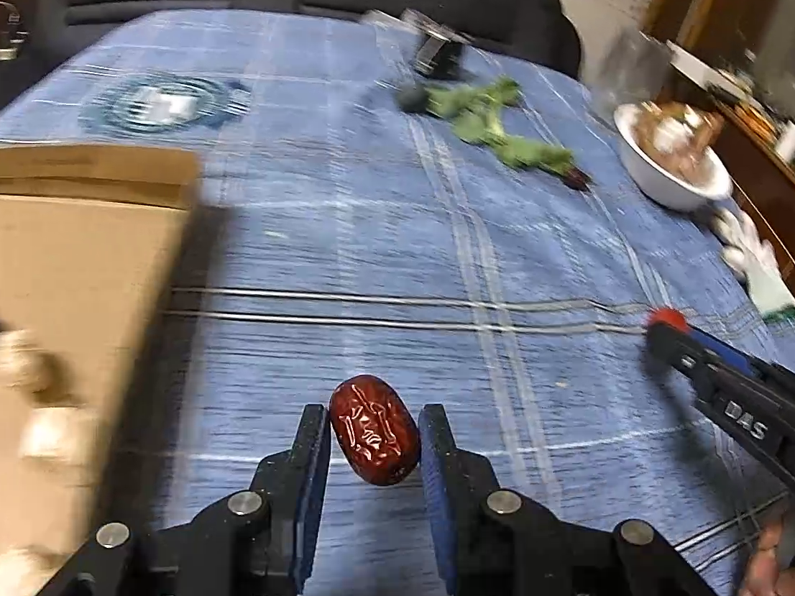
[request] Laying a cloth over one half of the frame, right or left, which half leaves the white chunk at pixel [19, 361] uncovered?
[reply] Right
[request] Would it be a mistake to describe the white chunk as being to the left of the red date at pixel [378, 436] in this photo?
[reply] No
